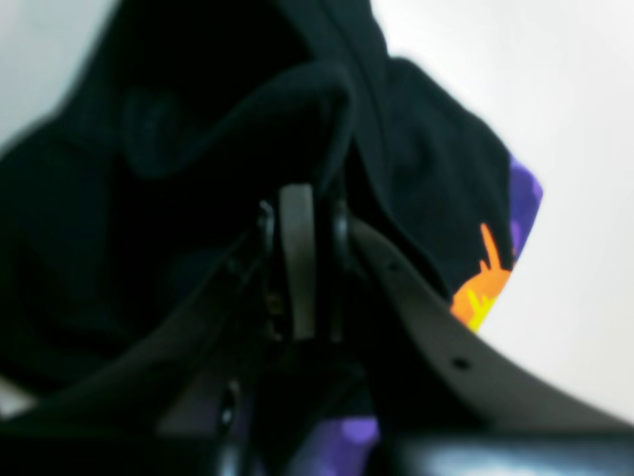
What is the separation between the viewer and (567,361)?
0.226m

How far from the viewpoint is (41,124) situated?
168 mm

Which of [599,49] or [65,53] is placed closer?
[65,53]

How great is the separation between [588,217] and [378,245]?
0.747 feet

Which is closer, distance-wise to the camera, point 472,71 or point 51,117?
point 51,117

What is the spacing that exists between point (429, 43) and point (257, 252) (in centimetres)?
20.5

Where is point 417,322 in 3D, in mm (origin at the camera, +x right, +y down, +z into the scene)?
(18, 15, 65)

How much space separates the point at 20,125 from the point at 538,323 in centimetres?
30.3

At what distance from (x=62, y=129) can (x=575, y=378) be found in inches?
12.48

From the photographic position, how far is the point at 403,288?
75 mm

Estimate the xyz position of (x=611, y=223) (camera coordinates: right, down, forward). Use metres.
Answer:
(0.202, -0.010, 0.248)

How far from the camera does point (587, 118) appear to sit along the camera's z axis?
25.2cm

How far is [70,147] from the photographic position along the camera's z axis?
0.163 m

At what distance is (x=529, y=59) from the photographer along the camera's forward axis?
0.807ft

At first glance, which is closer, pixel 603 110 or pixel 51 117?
pixel 51 117

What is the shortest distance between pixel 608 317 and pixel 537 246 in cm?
6.9

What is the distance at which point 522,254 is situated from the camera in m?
0.228

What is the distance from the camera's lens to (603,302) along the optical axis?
238 millimetres

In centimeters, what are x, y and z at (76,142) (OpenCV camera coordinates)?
(-11.0, -4.4, 16.4)

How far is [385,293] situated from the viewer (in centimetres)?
7.4
